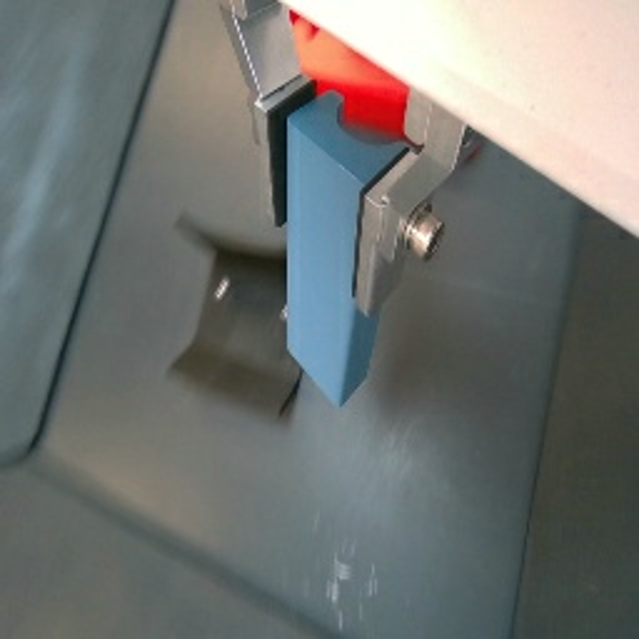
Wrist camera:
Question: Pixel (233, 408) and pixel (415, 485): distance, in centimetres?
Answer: About 18.0 cm.

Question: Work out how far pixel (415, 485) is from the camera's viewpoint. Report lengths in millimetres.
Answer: 328 mm or so.

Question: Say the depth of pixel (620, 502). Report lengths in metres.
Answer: 0.245 m or so.

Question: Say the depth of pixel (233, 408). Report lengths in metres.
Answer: It's roughly 0.386 m from the lens.

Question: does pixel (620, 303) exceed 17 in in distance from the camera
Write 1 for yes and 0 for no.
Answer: 0

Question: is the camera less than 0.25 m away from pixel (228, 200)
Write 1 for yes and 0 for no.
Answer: 0

